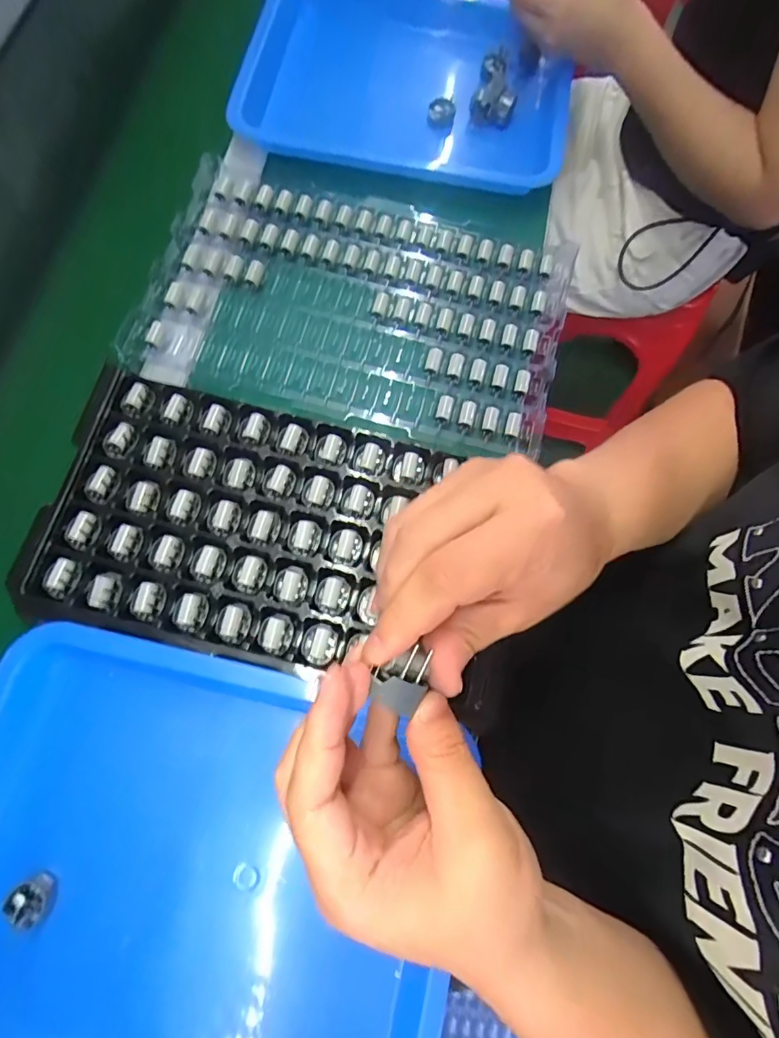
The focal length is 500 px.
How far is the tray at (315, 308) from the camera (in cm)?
44.9
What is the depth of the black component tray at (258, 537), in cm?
37.9
